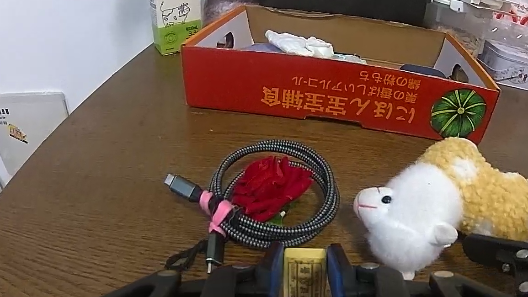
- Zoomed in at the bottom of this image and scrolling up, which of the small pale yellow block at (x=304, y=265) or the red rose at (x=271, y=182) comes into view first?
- The small pale yellow block
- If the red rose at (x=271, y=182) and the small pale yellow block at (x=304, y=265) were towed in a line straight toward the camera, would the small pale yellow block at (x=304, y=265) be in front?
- Yes
